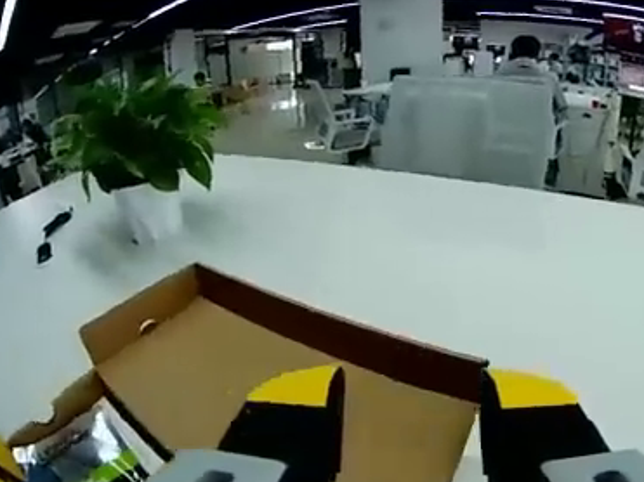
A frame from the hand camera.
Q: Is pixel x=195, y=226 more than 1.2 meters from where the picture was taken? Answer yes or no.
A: No.
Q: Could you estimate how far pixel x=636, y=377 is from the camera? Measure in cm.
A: Looks like 28.3 centimeters.
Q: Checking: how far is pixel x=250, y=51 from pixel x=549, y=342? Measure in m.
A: It's about 5.619 meters.
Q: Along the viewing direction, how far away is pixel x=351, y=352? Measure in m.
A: Pixel x=351, y=352 sits about 0.311 meters away.
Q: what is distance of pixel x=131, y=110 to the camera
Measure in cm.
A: Estimated at 55.4 centimeters.
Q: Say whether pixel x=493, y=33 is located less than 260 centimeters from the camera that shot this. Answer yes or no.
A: No.
